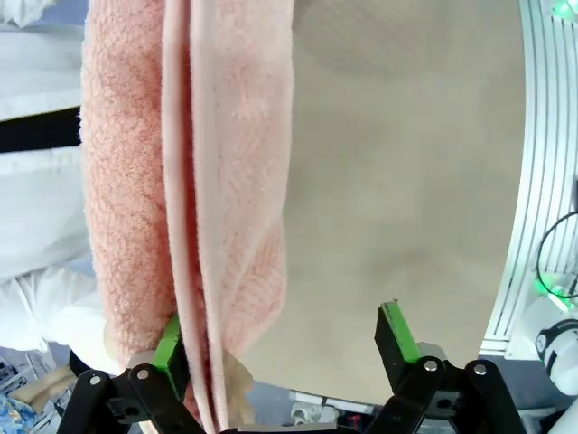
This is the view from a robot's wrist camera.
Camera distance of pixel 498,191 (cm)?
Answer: Maybe 46.9 centimetres.
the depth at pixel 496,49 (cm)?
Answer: Estimated at 41.1 centimetres.
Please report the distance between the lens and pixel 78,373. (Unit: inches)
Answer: Around 86.4 inches.
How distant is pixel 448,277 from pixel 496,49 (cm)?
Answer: Roughly 40.6 centimetres.
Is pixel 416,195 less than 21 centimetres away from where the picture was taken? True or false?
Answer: False
